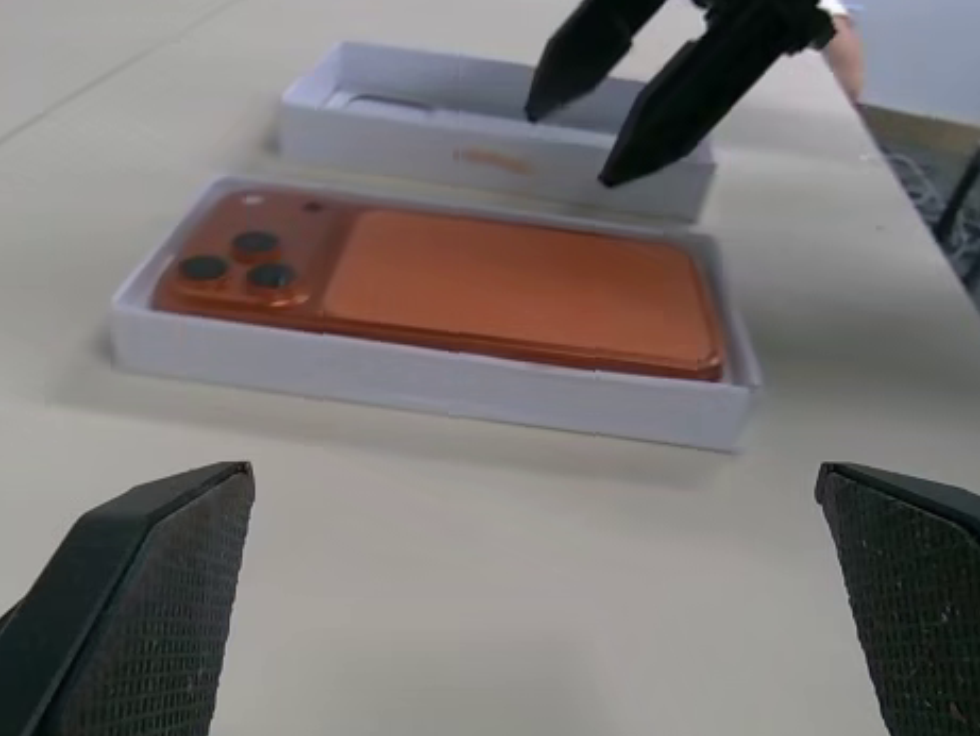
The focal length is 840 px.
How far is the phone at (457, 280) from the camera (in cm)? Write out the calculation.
Physical size ≈ 15.6 cm
Edge pixels: (184, 244), (717, 316)
Size in the image = √((717 − 184)² + (316 − 244)²) = 538 px
Depth = focal length × physical size / size in the image = 840 × 15.6 / 538 = 24.4 cm
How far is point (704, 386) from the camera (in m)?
0.217
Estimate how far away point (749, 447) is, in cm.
23.2
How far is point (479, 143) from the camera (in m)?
0.340
